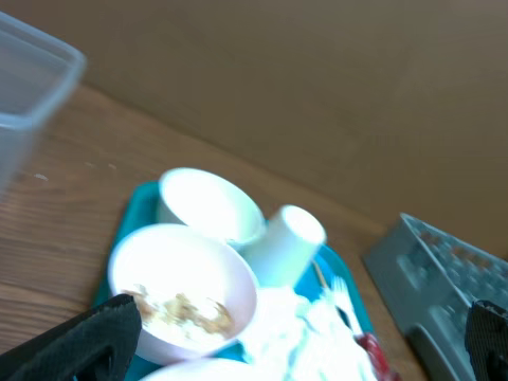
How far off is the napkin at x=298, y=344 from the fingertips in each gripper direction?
4 millimetres to the left, 188 millimetres down and 146 millimetres forward to get there.
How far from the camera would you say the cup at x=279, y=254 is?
I'd estimate 358 millimetres.
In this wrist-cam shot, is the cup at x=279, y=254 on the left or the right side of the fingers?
Left!
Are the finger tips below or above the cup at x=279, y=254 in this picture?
In the picture, the finger tips are below the cup at x=279, y=254.
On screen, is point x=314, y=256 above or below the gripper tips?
In the image, point x=314, y=256 is above the gripper tips.
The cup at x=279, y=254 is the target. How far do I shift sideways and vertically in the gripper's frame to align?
The in-plane displacement from the gripper axis to the cup at x=279, y=254 amounts to 25 millimetres to the left and 144 millimetres down.
